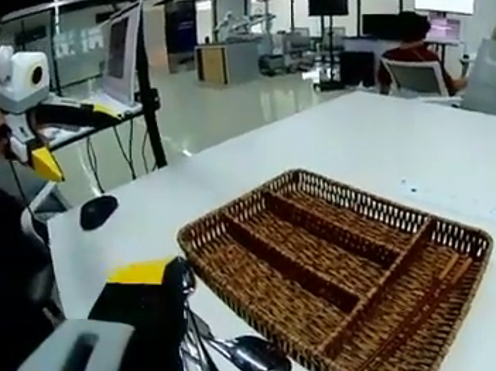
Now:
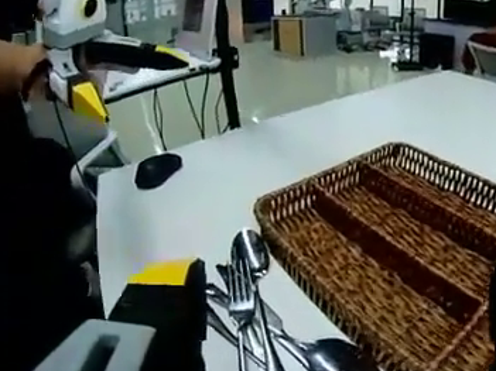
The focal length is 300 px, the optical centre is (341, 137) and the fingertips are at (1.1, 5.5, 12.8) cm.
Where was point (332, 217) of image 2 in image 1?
[243, 240]
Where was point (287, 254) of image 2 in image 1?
[205, 272]
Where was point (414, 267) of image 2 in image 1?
[307, 275]
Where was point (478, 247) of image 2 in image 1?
[367, 254]
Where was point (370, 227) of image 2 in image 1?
[271, 246]
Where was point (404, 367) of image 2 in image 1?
[306, 355]
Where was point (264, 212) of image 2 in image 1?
[186, 240]
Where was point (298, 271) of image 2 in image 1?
[216, 286]
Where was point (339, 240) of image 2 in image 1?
[250, 258]
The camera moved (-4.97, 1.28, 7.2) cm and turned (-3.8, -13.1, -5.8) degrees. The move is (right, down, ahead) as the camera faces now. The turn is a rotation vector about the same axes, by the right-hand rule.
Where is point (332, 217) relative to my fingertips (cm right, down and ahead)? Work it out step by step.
Match in image 1: (243, 240)
Lens distortion: too large to triangulate
Depth by eye ≈ 35.4 cm
Right of the camera ≈ -1.0 cm
Down from the camera ≈ 9.8 cm
From the fingertips = (right, down, depth) - fingertips = (-1.0, 9.8, 35.4) - (1.1, 5.5, 12.8) = (-2.1, 4.3, 22.6) cm
Between the fingers? no
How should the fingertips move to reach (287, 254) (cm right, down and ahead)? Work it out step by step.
Match in image 1: (205, 272)
Lens distortion: too large to triangulate
Depth by eye ≈ 27.3 cm
Right of the camera ≈ -5.2 cm
Down from the camera ≈ 11.4 cm
From the fingertips = (right, down, depth) - fingertips = (-5.2, 11.4, 27.3) - (1.1, 5.5, 12.8) = (-6.3, 5.9, 14.5) cm
Between the fingers? no
